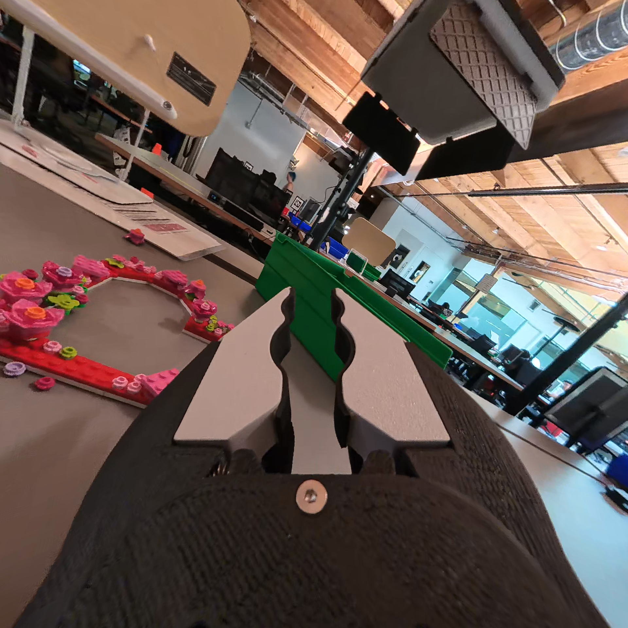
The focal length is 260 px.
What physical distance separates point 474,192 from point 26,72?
5.99 meters

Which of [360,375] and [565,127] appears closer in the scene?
[360,375]

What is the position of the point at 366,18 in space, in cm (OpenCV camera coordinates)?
(68.9, -385.2, 343.4)

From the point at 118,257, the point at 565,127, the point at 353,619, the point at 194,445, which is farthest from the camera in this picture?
the point at 565,127

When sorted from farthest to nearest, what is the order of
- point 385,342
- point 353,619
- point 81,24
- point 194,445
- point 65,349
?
point 81,24, point 65,349, point 385,342, point 194,445, point 353,619

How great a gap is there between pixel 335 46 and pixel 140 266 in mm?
6039

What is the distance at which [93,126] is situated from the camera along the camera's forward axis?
405.9 cm

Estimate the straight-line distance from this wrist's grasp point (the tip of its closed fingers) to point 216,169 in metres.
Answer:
2.84

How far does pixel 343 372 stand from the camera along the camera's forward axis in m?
0.08

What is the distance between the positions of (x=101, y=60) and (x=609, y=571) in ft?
3.24

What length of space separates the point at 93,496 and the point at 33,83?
4.70 metres

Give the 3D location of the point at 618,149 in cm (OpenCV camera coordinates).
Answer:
(343.1, -184.7, 296.7)

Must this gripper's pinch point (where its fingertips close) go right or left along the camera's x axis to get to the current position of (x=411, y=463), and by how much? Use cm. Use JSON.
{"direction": "right", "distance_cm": 2.2}

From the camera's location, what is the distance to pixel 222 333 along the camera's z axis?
255 mm

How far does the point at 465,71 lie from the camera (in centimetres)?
28.4

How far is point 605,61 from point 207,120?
2953 millimetres

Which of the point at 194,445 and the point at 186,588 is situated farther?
the point at 194,445

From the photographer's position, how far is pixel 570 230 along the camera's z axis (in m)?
4.88

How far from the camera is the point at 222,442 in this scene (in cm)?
6.4

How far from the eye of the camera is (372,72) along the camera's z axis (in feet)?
1.53

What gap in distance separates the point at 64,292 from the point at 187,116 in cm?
43.5

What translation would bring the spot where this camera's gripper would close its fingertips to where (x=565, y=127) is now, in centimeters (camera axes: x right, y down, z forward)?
(201.2, -147.9, 195.8)

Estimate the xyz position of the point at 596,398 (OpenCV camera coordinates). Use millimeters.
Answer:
(1203, 359, 1122)

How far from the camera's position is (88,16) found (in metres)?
0.37

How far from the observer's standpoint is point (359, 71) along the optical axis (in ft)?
14.97

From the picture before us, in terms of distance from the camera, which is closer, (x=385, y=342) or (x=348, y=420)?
(x=348, y=420)

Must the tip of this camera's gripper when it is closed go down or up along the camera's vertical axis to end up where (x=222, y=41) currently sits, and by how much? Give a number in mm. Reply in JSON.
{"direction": "up", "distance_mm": 456}
